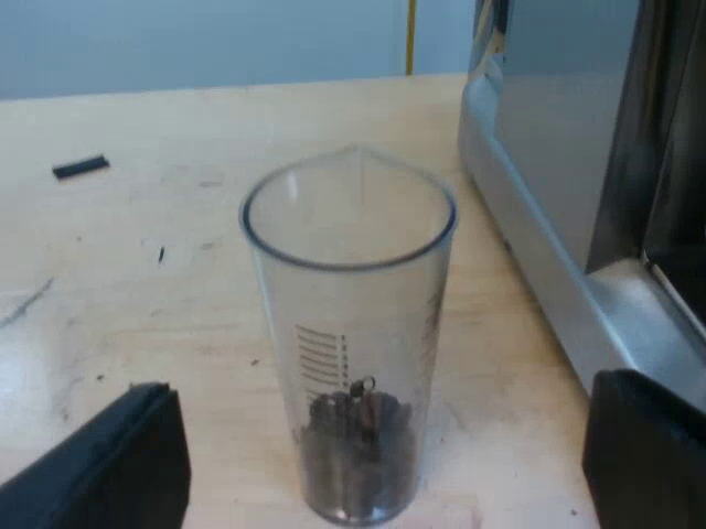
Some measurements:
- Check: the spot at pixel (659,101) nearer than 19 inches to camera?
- yes
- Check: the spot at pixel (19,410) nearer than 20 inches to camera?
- yes
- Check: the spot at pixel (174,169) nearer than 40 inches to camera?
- yes
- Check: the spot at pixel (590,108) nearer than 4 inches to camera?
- no
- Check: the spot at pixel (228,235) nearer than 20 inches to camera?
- yes
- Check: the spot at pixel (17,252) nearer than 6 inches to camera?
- no
